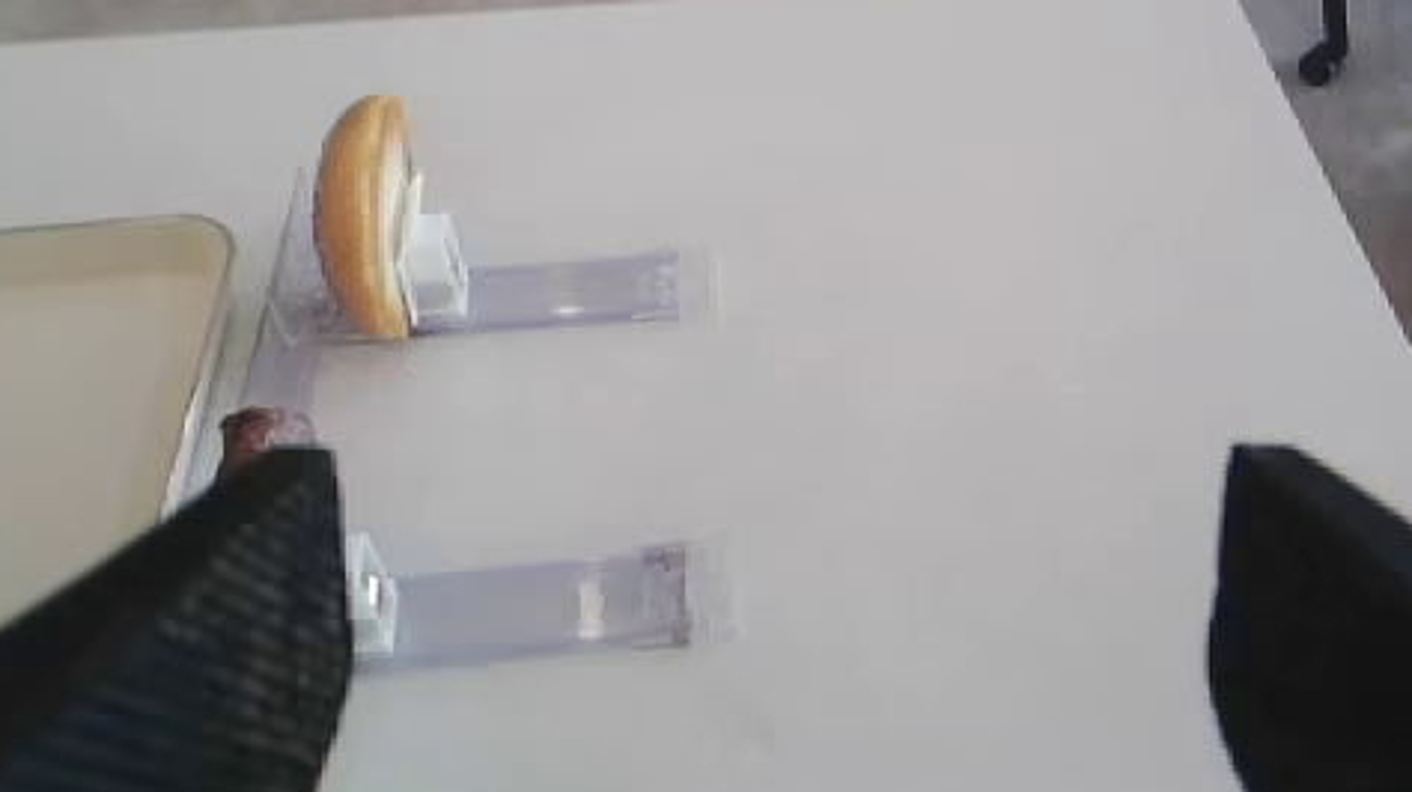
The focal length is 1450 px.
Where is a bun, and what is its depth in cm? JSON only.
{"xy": [367, 153], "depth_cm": 53.9}
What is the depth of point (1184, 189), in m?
0.643
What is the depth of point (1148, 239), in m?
0.623
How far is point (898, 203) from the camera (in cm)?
64.4
